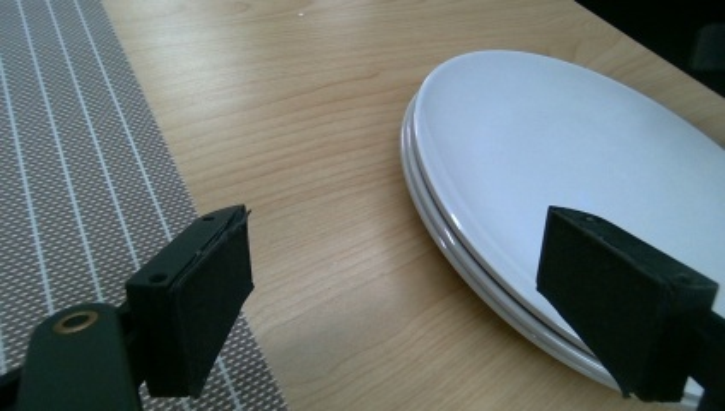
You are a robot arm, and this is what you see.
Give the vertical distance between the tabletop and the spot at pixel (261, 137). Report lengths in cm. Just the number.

0.0

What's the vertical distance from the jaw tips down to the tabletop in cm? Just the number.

4.3

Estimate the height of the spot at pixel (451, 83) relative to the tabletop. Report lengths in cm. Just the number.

2.8

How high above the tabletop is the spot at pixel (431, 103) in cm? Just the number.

2.7

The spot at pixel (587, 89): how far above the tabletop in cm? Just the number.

2.6

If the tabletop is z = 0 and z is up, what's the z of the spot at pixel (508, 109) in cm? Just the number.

1.8

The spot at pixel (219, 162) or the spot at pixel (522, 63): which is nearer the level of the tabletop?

spot at pixel (219, 162)

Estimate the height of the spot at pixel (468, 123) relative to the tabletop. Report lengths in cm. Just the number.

1.8

